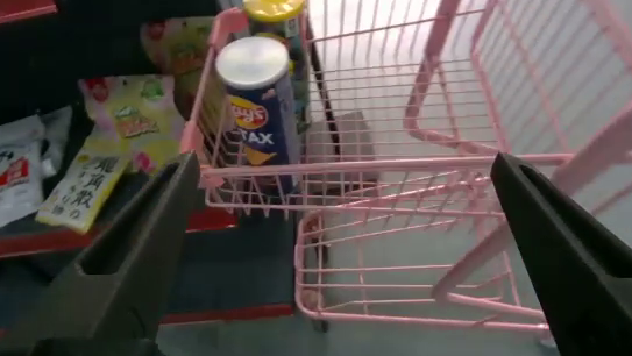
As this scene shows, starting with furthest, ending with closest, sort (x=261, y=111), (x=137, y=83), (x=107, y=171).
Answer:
(x=107, y=171) > (x=137, y=83) > (x=261, y=111)

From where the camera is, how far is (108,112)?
595 mm

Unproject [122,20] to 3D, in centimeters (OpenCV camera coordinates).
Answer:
(-34.3, -28.0, 67.4)

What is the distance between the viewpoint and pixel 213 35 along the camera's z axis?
54.8cm

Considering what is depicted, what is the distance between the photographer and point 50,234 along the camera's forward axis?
2.263 feet

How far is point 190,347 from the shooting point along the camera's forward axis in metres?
1.038

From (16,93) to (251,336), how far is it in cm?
79.3

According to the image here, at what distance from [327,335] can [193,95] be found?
688mm

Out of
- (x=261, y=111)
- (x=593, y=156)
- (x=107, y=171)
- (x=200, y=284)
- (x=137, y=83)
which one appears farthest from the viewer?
(x=200, y=284)

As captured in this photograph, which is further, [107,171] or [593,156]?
[107,171]

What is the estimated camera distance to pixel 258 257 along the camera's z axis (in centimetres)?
100.4

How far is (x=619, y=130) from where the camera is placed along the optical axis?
262mm

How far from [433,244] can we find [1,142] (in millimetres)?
1049

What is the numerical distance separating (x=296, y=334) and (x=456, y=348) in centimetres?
40.6

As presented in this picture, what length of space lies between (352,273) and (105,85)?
2.451 feet

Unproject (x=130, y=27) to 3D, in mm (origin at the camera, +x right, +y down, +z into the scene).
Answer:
(-333, -272, 684)

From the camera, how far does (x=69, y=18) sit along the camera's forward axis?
666 millimetres

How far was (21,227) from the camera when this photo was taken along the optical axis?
702mm

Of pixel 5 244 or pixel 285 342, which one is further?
pixel 285 342

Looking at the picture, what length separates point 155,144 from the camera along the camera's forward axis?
2.020 ft

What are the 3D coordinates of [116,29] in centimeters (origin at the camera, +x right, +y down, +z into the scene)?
(-36.1, -26.9, 68.9)

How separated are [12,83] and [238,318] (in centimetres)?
72.5

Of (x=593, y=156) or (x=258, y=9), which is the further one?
(x=258, y=9)
